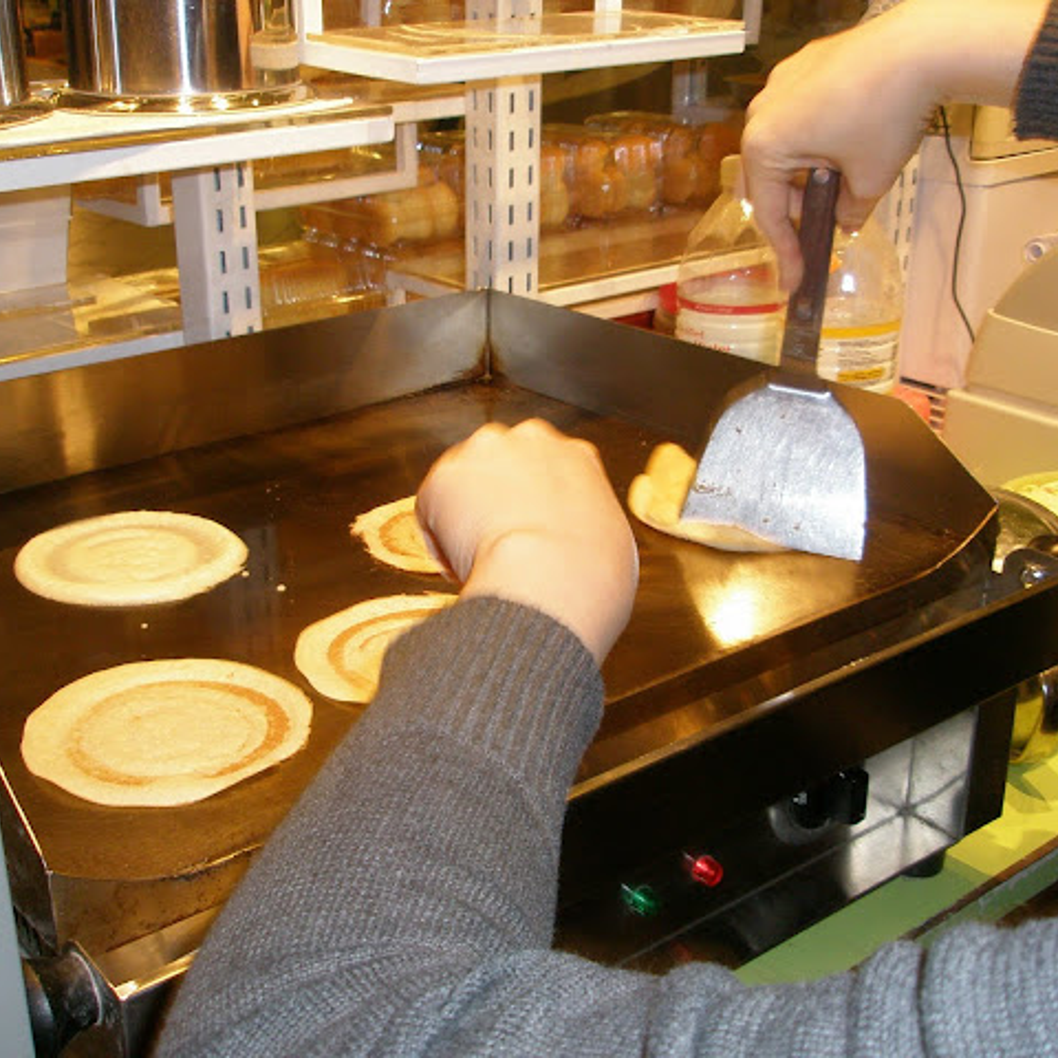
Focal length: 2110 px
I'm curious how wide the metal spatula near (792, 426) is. Roughly 0.3 feet.
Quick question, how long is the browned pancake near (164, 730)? Roughly 0.5 feet.
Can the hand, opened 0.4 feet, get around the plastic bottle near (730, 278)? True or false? True.
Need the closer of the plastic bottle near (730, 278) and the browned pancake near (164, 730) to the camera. The browned pancake.
